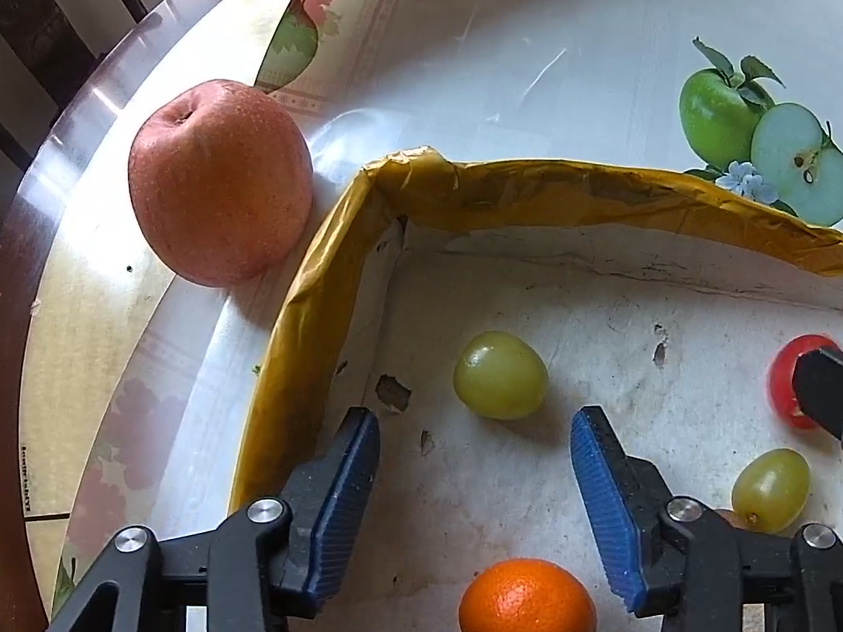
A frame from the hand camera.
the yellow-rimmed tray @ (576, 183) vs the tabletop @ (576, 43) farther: the tabletop
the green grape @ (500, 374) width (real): 2.6 centimetres
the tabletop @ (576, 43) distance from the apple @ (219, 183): 15.6 centimetres
